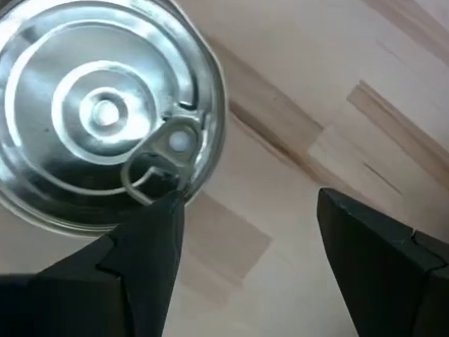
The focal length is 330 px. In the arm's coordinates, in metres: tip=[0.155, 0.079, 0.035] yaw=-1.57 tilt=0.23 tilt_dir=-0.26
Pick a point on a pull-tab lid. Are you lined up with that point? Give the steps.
Pull-tab lid: pixel (91, 103)
Going straight down, the gripper lands at: (243, 175)
Gap right in the picture: about -0.067 m
Gap up in the picture: about 0.034 m
Picture right, in the arm's axes = (cos(yaw), sin(yaw)) = (cos(-1.57), sin(-1.57)) = (0.001, -1.000)
Picture up, in the arm's axes = (-sin(yaw), cos(yaw)) = (1.000, 0.001)
Move = gap right * picture right + gap up * picture up = -0.067 * (0.001, -1.000) + 0.034 * (1.000, 0.001) = (0.034, 0.067) m
Goal = tip + move = (0.155, 0.079) + (0.034, 0.067) = (0.189, 0.146) m
Distance to move = sqrt(0.034^2 + 0.067^2) = 0.075 m
Lined up (within 0.02 m)? 0.075 >= 0.02, so no
